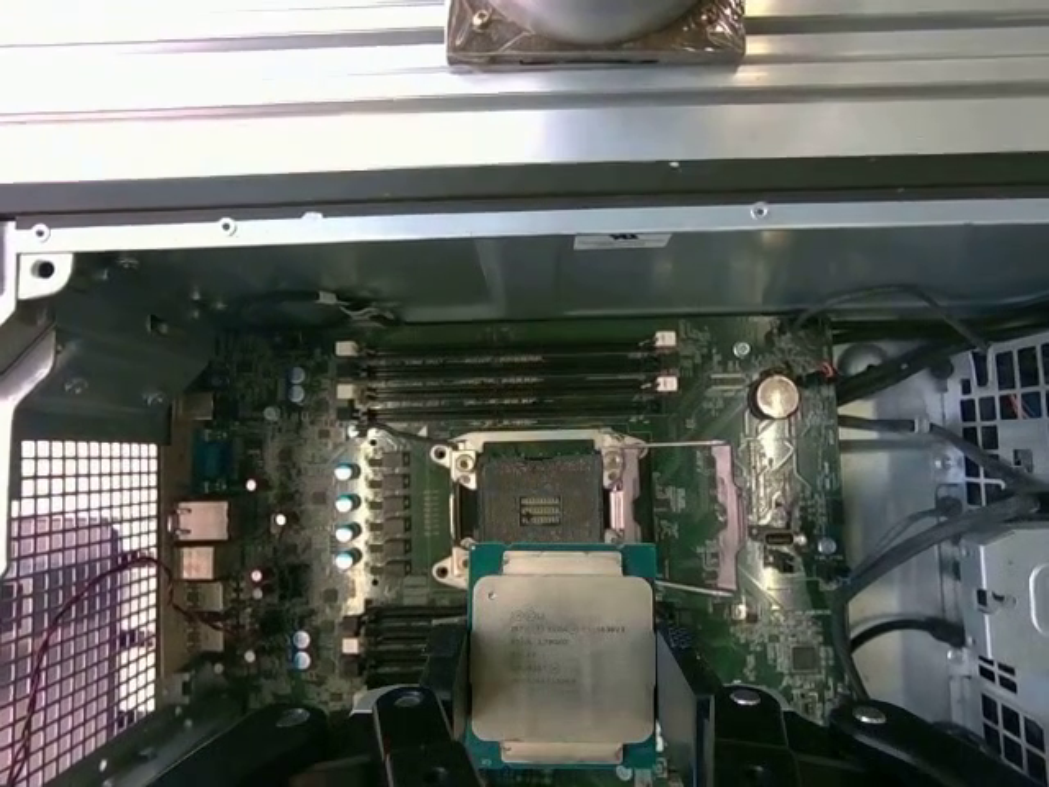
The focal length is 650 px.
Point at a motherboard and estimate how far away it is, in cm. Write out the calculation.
Position in the image: (358, 458)
Edge pixels: (179, 510), (842, 519)
Apparent span = √((842 - 179)² + (519 - 510)²) = 663 px
Real span ≈ 30.0 cm
Depth = focal length × real span / apparent span = 650 × 30.0 / 663 = 29.4 cm
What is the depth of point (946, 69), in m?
0.34
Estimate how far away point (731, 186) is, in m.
0.17
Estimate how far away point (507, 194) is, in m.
0.17
